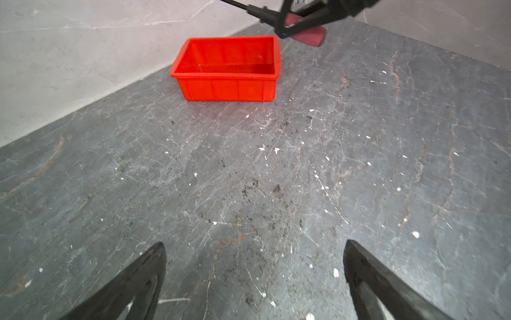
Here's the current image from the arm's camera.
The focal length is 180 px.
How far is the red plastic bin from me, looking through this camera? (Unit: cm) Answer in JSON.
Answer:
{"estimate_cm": 41.7}
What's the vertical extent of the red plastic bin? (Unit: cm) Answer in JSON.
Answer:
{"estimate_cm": 6.8}
